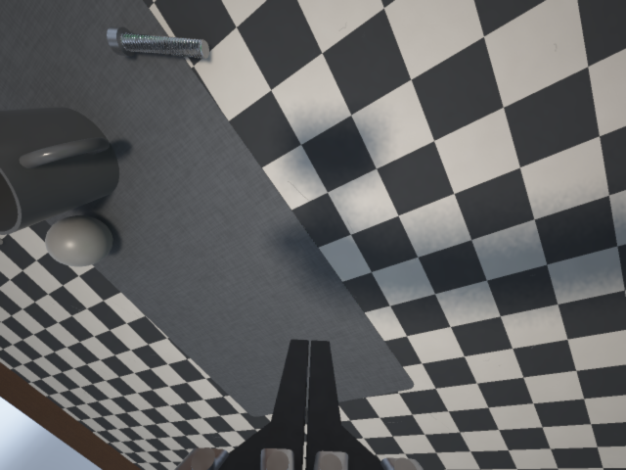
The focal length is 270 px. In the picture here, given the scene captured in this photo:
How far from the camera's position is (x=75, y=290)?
39.7cm

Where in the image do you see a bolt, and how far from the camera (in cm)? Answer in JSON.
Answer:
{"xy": [155, 44], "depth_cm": 20.2}

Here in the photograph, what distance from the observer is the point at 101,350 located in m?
0.46

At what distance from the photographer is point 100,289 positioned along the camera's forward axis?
15.11 inches

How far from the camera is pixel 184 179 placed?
26.9 centimetres

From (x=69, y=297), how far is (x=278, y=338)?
0.33 meters

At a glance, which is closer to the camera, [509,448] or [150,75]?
[150,75]

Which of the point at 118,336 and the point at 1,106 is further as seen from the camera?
the point at 118,336

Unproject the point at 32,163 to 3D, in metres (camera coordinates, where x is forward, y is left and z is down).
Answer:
(0.196, 0.203, -0.052)

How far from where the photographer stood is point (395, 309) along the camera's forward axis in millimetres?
291

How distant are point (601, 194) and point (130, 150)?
402 millimetres

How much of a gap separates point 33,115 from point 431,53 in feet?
1.04

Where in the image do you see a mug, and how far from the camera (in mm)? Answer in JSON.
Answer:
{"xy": [53, 178], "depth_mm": 220}

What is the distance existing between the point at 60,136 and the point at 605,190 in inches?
17.05

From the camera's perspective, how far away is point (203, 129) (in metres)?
0.24

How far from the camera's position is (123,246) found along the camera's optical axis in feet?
1.09

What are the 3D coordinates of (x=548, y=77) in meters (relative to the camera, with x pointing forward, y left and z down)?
(0.176, -0.153, -0.102)

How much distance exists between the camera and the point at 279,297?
0.32m

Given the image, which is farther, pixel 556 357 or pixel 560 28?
pixel 556 357

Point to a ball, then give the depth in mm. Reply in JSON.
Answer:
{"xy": [78, 241], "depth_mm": 278}
